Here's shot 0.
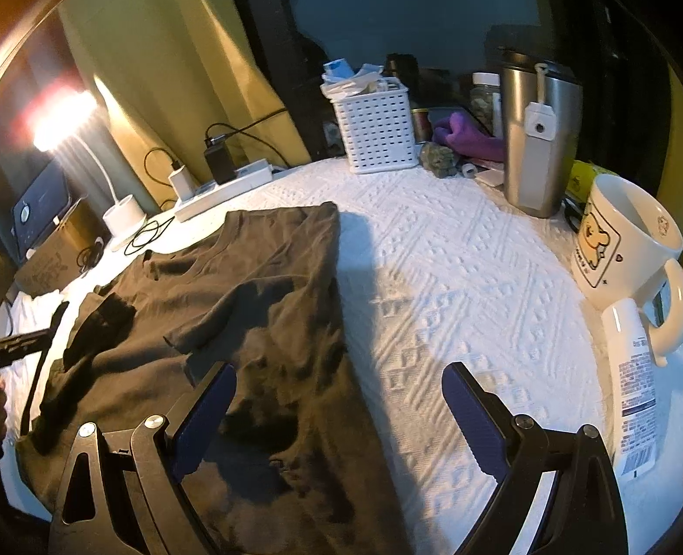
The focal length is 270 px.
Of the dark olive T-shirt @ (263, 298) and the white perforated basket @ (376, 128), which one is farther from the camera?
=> white perforated basket
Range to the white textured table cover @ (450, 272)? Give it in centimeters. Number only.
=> 20.2
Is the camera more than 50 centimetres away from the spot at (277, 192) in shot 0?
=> no
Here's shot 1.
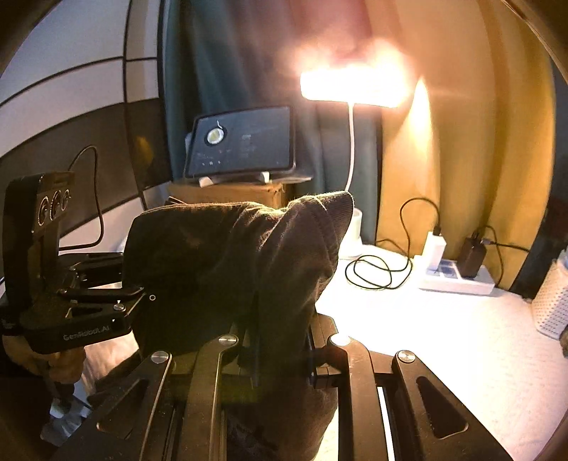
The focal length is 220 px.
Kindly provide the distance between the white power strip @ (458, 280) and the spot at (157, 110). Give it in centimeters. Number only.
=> 76.8
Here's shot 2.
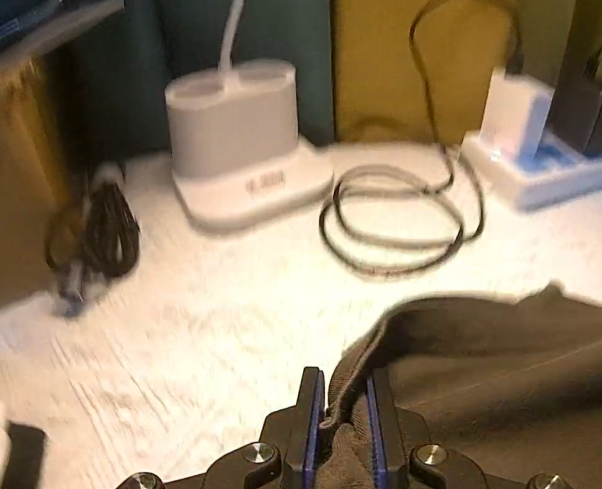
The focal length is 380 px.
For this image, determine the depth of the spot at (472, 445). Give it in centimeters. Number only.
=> 10.6
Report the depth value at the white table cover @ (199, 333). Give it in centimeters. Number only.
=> 18.2
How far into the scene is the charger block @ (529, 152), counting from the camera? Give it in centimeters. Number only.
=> 24.4
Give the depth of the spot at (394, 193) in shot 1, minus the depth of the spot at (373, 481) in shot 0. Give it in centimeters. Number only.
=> 26.6
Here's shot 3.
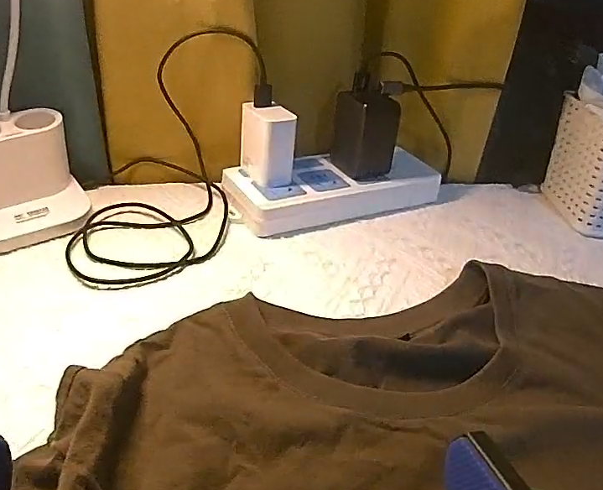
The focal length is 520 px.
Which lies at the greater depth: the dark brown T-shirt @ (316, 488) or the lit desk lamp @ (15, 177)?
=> lit desk lamp
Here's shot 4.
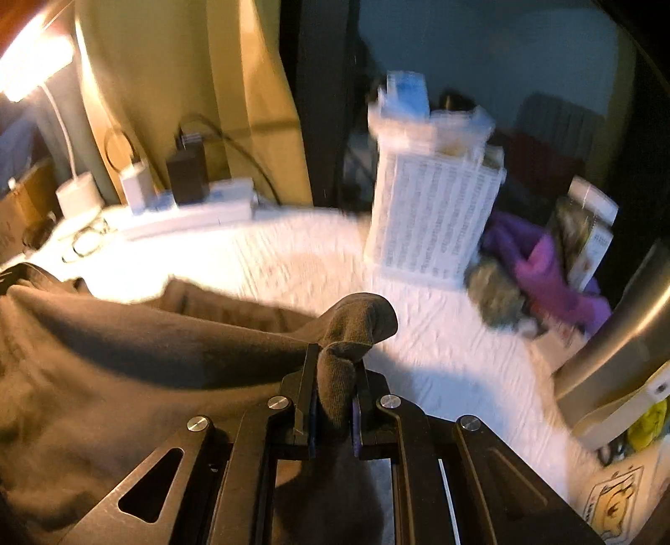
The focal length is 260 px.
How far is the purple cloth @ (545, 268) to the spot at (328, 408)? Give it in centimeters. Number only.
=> 20.1
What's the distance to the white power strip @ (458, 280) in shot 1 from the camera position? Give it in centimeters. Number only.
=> 30.3
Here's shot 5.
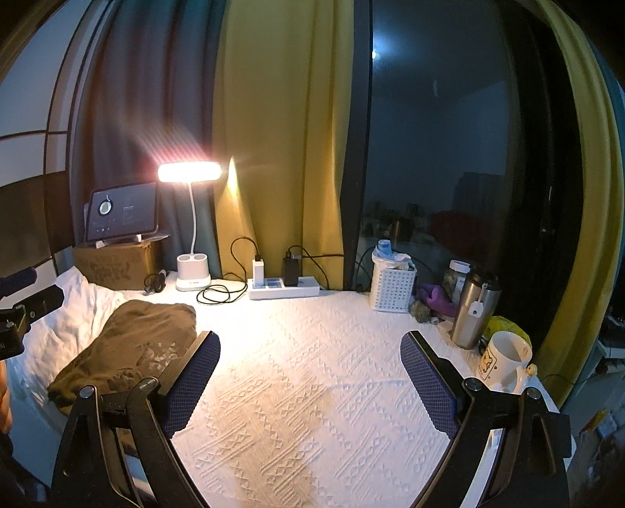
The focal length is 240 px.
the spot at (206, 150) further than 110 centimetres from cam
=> no
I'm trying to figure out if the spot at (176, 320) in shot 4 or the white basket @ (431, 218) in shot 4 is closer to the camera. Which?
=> spot at (176, 320) in shot 4
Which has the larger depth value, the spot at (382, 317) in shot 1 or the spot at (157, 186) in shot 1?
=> spot at (157, 186) in shot 1
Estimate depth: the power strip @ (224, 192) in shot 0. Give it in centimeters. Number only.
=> 40.9
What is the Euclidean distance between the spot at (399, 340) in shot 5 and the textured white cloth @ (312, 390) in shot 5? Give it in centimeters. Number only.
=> 22.4
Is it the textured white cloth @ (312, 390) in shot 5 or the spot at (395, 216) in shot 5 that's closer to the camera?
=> textured white cloth @ (312, 390) in shot 5
